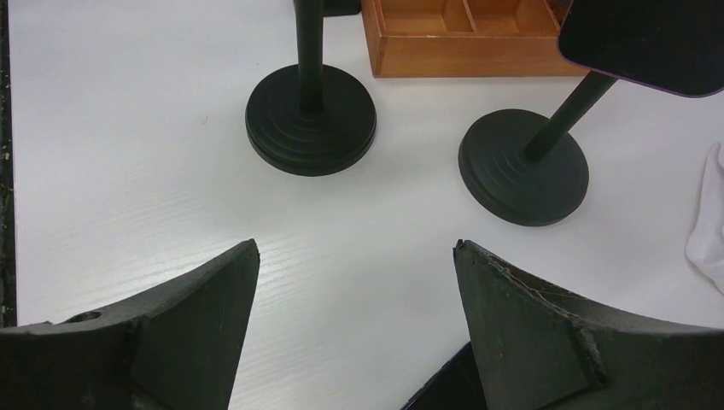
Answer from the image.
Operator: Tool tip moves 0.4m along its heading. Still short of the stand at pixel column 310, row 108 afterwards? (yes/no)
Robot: No.
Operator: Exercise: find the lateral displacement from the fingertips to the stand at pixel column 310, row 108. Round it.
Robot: Left: 4cm.
